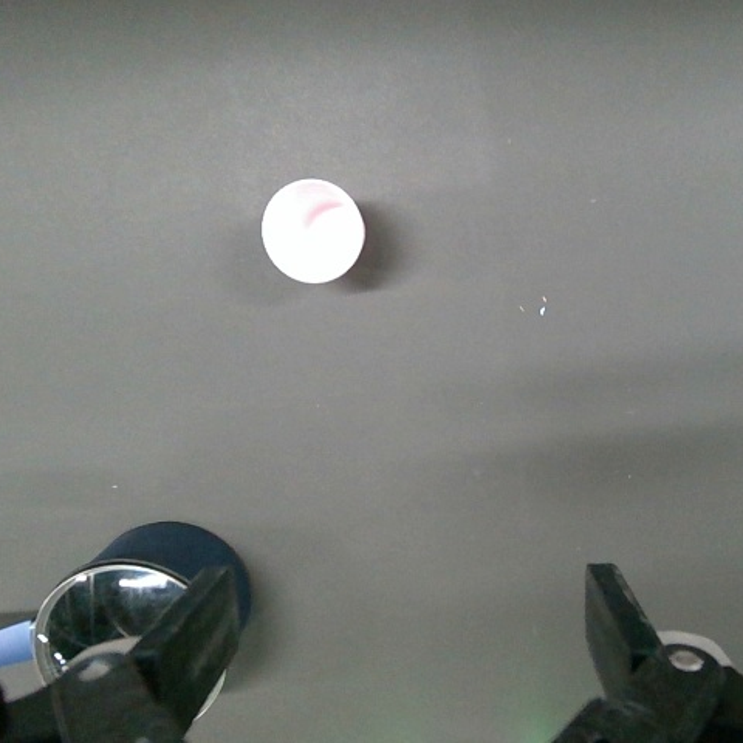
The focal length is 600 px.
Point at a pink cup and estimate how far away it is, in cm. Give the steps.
Location: (313, 232)
Endpoints: (313, 178), (313, 284)
Size in pixels = 284 - 178 = 106 px
Physical size ~ 8.1 cm
Distance = focal length * physical size / size in pixels = 600 * 8.1 / 106 = 45.8 cm
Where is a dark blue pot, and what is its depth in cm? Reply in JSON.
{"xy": [167, 554], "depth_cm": 55.7}
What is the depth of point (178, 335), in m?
0.55
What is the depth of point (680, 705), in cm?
9.4
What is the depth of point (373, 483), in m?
0.59
